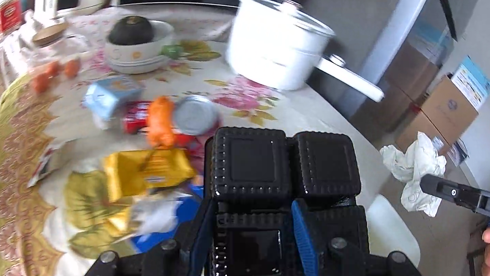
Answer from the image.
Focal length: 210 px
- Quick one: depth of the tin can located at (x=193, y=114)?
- 22.9 centimeters
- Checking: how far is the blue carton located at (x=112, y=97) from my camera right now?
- 20.8 centimeters
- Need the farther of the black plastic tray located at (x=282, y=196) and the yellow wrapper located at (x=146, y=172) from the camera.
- the yellow wrapper
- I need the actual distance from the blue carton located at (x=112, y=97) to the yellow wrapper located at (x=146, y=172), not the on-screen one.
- 10.3 centimeters
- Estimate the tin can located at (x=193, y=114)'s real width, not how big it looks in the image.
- 5.4 centimeters
